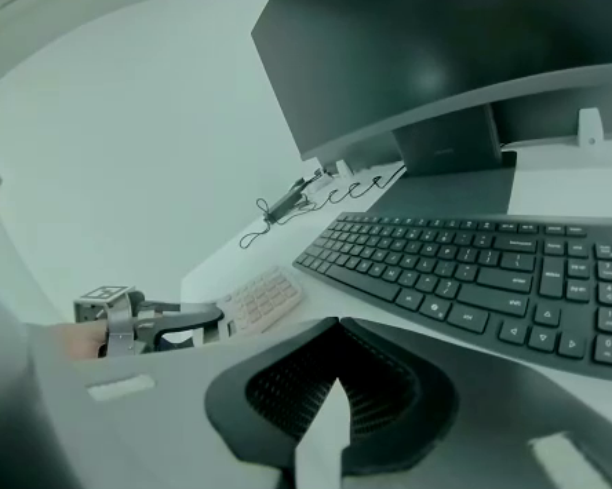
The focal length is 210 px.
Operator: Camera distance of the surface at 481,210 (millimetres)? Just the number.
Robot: 174
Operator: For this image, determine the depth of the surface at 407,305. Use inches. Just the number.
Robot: 6
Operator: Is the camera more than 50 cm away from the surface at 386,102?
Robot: No
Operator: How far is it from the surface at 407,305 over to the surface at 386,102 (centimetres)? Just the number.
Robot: 23
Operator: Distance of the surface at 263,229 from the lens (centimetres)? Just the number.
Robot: 60
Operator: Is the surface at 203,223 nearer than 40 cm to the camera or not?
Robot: No
